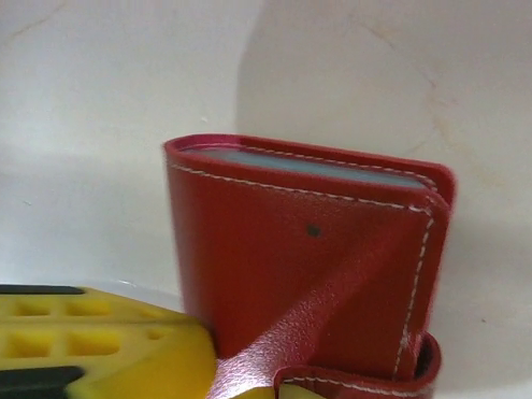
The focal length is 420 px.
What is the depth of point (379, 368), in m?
0.090
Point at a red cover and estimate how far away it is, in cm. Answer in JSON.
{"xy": [308, 269], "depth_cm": 8.7}
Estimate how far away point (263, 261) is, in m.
0.090
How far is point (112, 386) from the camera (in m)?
0.076
